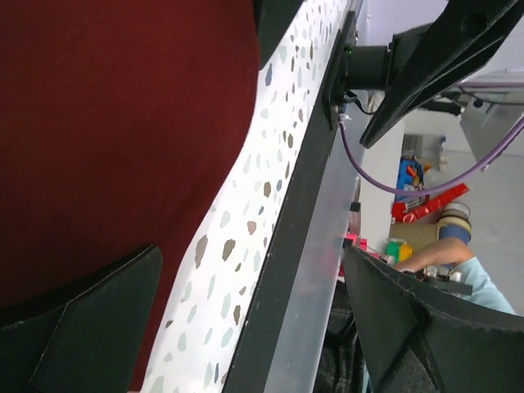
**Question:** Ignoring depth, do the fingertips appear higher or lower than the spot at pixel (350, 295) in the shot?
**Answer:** Higher.

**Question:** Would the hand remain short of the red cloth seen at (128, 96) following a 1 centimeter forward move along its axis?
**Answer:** Yes.

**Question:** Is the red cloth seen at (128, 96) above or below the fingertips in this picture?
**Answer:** Above.

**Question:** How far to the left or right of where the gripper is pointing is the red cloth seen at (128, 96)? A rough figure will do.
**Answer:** 5 centimeters to the left.

